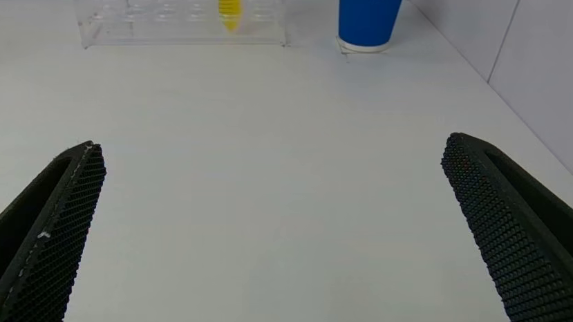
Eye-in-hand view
Operator: Which is closer: the yellow tube at pixel 229,2, the surface at 377,264?
Robot: the surface at 377,264
Operator: Which one is less deep in the scene, the surface at 419,27 or the surface at 261,200?
Robot: the surface at 261,200
Operator: What is the depth value of the surface at 161,228?
Robot: approximately 28.8 cm
Operator: What is the distance between the camera and the surface at 370,269?
Robot: approximately 27.4 cm
Operator: In three-dimensional space, how far apart are the yellow tube at pixel 229,2 and the surface at 242,228?
Robot: approximately 30.2 cm
Operator: closer to camera: the surface at 242,228 or the surface at 212,299?
Robot: the surface at 212,299
